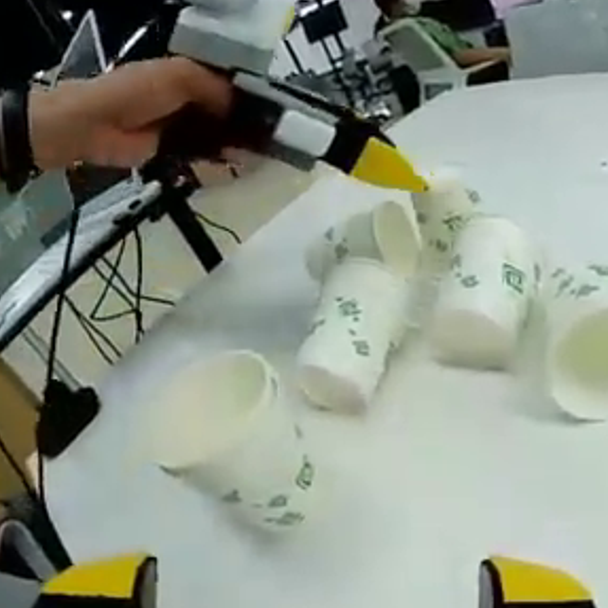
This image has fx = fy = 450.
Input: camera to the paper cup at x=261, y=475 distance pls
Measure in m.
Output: Its depth is about 0.199 m.
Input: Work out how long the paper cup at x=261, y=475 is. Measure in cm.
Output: That's around 9.2 cm.
